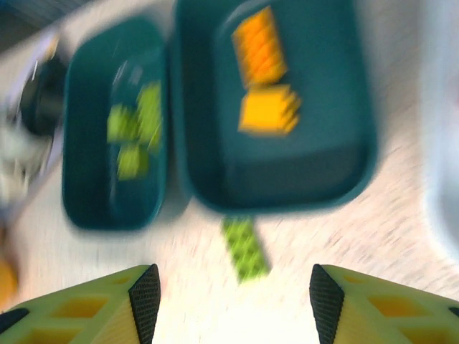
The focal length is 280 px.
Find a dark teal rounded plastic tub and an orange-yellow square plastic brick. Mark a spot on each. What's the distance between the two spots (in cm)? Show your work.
Dark teal rounded plastic tub: at (318, 168), depth ≈ 25.6 cm
Orange-yellow square plastic brick: at (255, 39), depth ≈ 27.6 cm
Offset in the image plane ≈ 13.9 cm
Depth offset = 27.6 - 25.6 = 2.0 cm
Distance = sqrt(offset in the image plane^2 + depth offset^2) = sqrt(13.9^2 + 2.0^2) = 14.0 cm
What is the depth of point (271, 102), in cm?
25.0
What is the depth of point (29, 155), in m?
0.451
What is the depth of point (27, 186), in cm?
47.0
